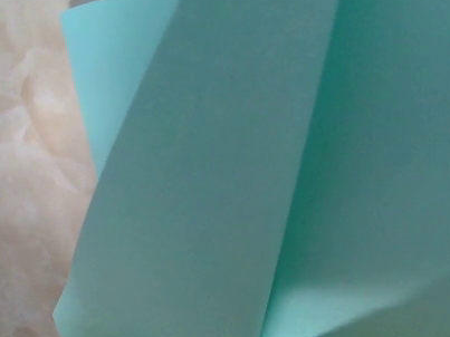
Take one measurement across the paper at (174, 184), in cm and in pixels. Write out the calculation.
True size ≈ 3.8 cm
Endpoints: (104, 168), (287, 211)
Size in the image = sqrt((287 - 104)^2 + (211 - 168)^2) = 188 px
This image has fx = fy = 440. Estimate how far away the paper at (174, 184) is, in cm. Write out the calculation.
Distance from the camera = focal length * true size / size in the image = 440 * 3.8 / 188 = 8.9 cm
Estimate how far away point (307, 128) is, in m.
0.07
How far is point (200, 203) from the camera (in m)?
0.08
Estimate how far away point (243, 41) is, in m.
0.07
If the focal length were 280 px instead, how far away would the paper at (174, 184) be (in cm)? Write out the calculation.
Distance from the camera = focal length * true size / size in the image = 280 * 3.8 / 188 = 5.7 cm
